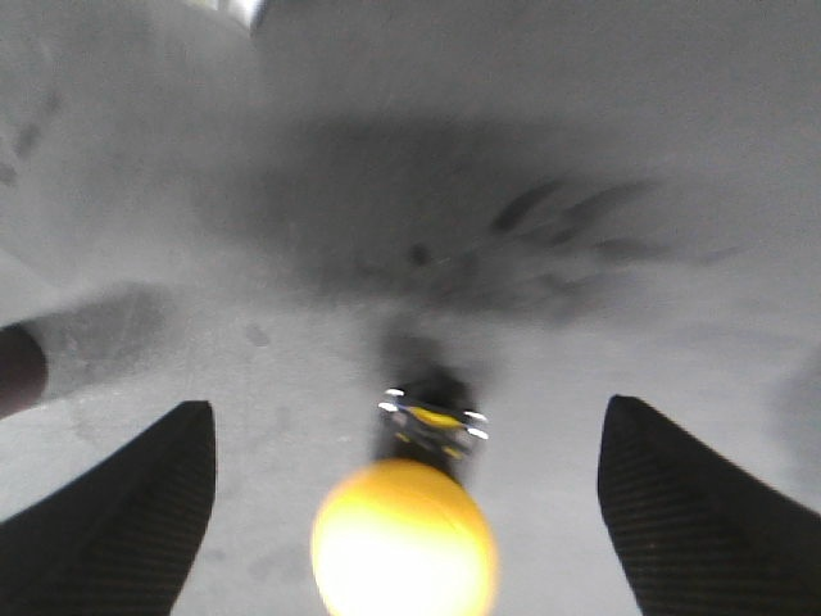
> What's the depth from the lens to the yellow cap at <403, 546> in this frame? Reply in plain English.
It's about 0.139m away.
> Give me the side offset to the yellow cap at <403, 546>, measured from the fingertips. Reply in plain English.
Roughly 0.001m left.
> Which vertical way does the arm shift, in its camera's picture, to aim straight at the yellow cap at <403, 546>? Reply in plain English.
Go down.
